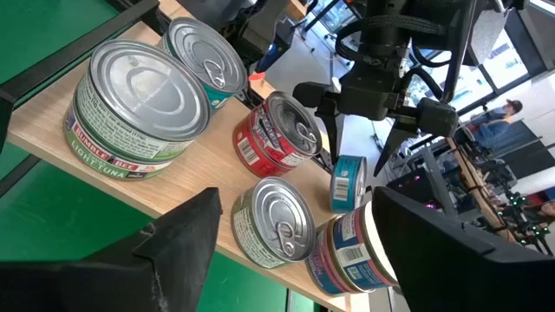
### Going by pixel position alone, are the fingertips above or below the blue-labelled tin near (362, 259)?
Above.

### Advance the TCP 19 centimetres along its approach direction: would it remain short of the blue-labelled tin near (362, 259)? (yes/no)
No.

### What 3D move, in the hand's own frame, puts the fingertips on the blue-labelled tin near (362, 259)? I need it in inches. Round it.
3 inches to the right; 5 inches down; 5 inches forward.

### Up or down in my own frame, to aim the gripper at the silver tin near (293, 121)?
Down.

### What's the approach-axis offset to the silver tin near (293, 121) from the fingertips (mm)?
~216 millimetres.

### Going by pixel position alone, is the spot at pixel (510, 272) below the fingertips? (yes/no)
Yes.

